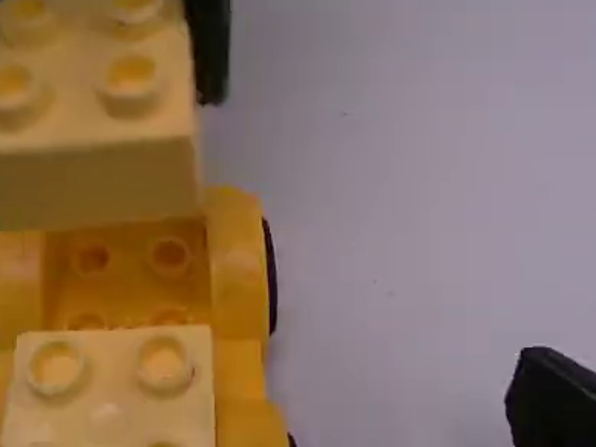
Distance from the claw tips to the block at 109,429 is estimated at 1.9 centimeters.
